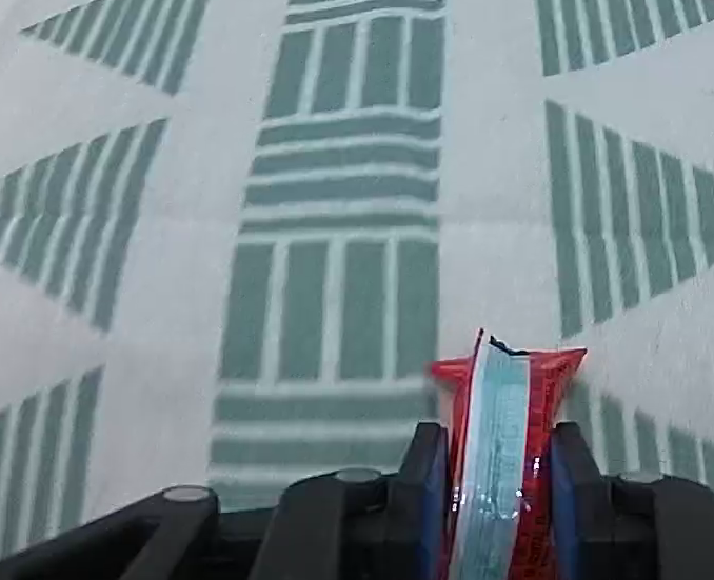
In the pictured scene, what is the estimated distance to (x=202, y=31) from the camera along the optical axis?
0.242 m

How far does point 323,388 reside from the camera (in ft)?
0.587

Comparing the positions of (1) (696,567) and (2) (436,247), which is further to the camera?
(2) (436,247)

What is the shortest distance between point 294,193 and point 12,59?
125mm

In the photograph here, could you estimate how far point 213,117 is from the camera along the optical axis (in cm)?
22.3

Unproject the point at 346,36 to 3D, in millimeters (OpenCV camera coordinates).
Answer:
(-5, -77, 232)

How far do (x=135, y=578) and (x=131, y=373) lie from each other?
4.39 inches

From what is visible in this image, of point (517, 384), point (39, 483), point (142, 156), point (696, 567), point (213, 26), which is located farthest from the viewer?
point (213, 26)

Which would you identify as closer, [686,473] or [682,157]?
[686,473]

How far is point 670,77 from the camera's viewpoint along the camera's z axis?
0.688 feet

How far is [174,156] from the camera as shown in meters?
0.217

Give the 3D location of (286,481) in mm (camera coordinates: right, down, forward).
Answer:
(-16, 42, 169)

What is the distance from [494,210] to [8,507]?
142mm

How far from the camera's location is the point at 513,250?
190 millimetres

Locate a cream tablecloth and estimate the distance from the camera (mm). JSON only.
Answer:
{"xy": [403, 27], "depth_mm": 230}

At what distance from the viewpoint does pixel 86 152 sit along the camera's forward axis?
0.221 meters

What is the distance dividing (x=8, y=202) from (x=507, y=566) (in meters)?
0.170

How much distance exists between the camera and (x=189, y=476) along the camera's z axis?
0.565ft
